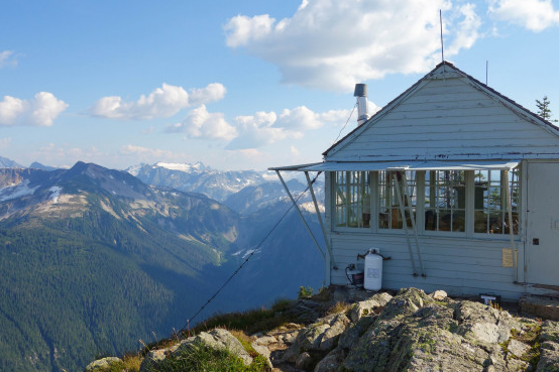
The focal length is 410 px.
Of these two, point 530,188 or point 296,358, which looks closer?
point 296,358

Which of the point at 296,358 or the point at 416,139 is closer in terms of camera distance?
the point at 296,358

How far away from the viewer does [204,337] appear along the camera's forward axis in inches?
219

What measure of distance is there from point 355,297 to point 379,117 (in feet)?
17.0

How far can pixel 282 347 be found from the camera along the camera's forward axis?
785 centimetres

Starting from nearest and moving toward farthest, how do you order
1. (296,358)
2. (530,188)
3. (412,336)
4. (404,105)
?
(412,336) < (296,358) < (530,188) < (404,105)

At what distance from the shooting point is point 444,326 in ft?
14.6

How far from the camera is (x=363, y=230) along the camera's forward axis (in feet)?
38.6

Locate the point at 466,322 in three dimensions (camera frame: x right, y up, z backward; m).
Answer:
(2.13, -1.55, -4.48)

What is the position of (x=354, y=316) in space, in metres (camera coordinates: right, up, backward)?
(1.38, -2.36, -7.29)

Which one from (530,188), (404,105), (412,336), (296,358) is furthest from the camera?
(404,105)

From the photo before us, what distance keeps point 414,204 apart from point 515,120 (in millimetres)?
3293

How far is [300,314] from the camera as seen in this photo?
37.4 ft

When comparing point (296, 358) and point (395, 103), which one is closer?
point (296, 358)

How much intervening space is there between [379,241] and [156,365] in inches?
298

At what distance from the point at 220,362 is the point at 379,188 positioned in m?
7.56

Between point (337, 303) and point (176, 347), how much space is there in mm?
5389

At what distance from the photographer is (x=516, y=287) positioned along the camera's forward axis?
9797 millimetres

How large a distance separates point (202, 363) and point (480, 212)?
8.06 metres

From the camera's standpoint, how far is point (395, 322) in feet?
16.6

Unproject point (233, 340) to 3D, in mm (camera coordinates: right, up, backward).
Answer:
(-648, -2219, -5889)

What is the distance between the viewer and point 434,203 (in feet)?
35.5

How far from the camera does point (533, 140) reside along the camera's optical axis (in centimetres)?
961
